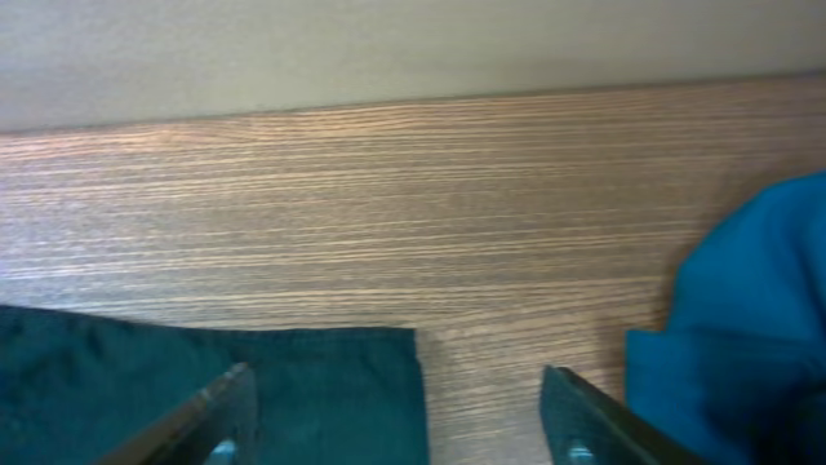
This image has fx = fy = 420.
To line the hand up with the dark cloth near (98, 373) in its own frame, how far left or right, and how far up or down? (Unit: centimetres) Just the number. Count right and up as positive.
[-13.5, -6.0]

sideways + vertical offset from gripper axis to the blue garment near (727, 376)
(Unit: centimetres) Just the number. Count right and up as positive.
[14.8, -7.0]

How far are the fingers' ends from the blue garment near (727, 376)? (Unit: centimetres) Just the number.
18.1

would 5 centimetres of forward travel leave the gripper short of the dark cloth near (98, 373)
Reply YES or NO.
YES

